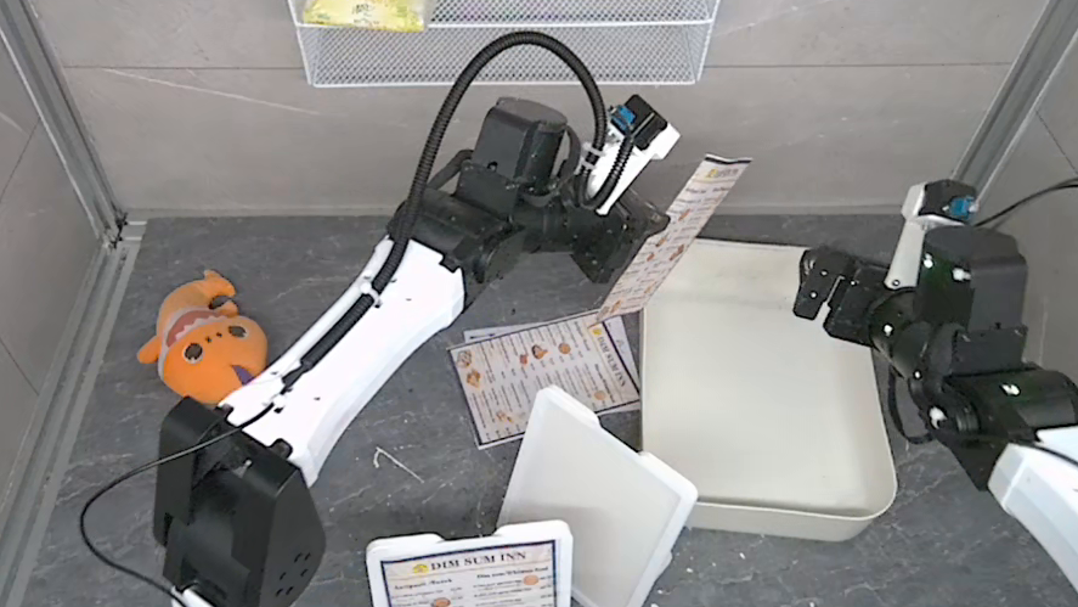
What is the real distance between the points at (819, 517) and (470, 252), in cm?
50.0
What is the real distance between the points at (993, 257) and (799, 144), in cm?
62.3
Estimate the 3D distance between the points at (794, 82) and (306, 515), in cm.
86.6
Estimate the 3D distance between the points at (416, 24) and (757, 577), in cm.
66.0
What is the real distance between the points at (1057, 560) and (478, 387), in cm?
63.4
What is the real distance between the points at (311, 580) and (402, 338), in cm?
17.0
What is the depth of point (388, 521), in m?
0.95
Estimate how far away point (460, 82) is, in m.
0.63
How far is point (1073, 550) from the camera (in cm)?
50.8
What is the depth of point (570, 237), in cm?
72.3
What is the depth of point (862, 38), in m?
1.06
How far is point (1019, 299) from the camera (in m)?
0.59
